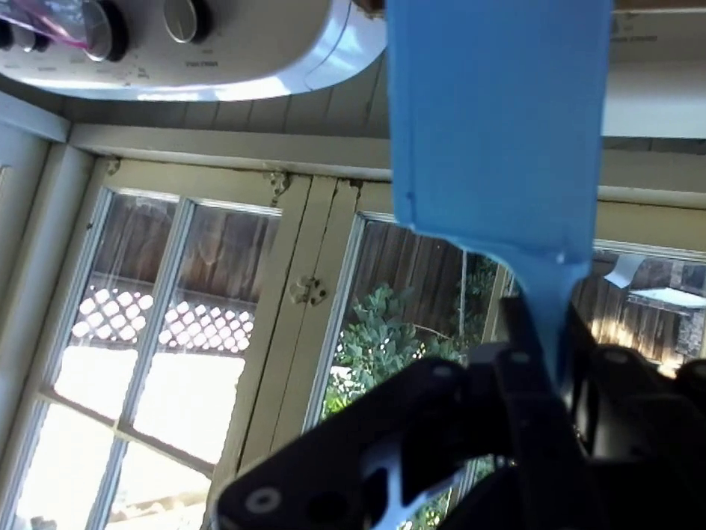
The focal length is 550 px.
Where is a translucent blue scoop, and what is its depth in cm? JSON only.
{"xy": [498, 61], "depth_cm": 13.6}
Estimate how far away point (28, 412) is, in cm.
110.0
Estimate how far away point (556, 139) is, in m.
0.14
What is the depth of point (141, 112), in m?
1.10
